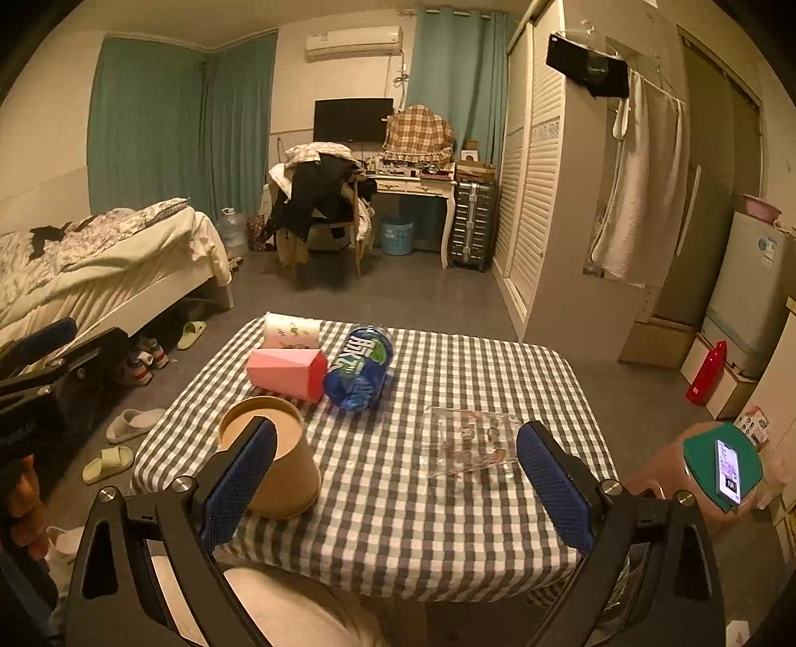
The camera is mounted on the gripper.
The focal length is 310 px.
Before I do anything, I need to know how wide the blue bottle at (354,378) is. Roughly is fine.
Something like 6cm.
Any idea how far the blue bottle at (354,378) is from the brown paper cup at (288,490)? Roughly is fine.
Straight line: 15cm.
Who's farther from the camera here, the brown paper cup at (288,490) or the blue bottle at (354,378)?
The blue bottle is more distant.
